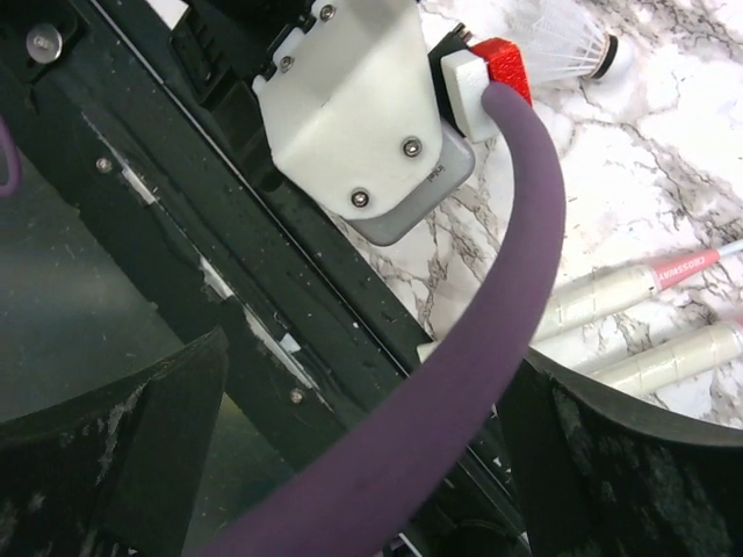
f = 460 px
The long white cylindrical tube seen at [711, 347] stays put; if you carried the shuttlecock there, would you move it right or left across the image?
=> Right.
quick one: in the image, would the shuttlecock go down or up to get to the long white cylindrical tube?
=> Down.
